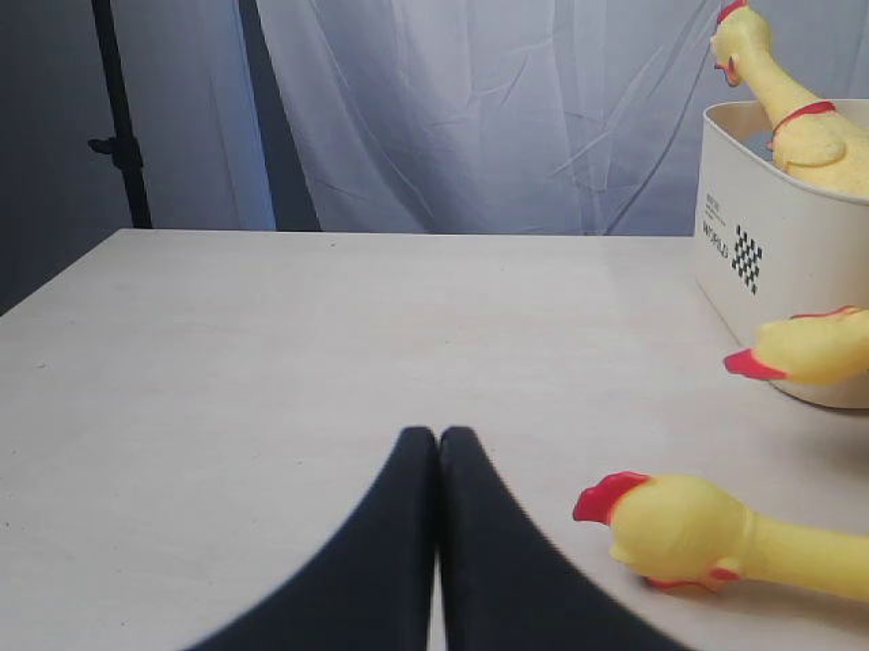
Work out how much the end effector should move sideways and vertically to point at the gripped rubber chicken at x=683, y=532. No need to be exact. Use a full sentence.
Lining up the fingers on the gripped rubber chicken at x=683, y=532 means moving them 108 mm to the right and 129 mm down.

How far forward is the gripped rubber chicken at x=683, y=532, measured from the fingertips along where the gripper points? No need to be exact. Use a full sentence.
The forward offset of the gripped rubber chicken at x=683, y=532 from the gripper's fingertips along the gripper's pointing direction is 139 mm.

